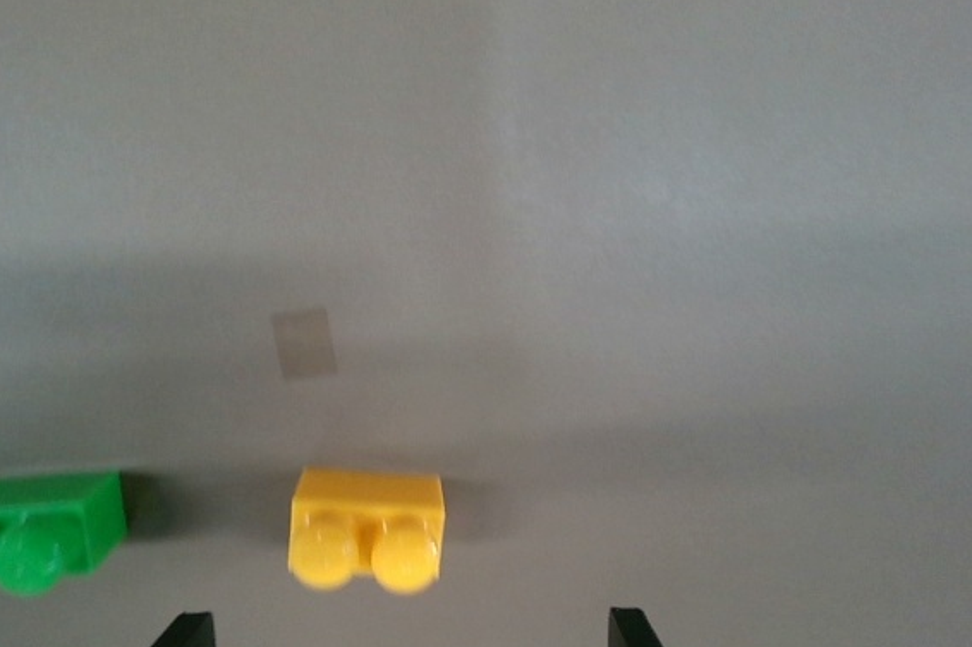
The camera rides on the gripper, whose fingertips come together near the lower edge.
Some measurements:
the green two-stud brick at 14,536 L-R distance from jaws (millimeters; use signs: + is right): -155
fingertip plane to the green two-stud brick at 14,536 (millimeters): 82
